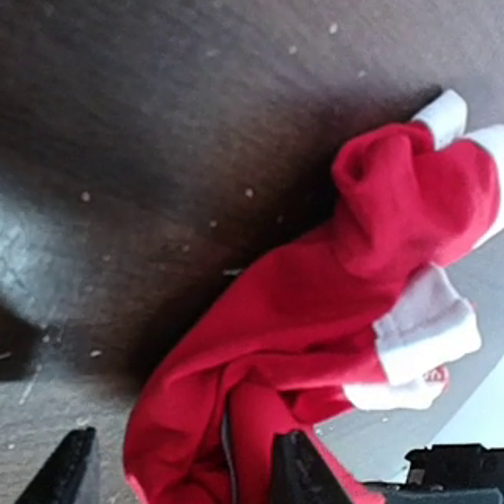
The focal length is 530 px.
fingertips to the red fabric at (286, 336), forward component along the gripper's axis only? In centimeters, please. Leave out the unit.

2.3

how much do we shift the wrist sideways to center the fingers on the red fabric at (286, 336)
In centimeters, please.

2.2 right

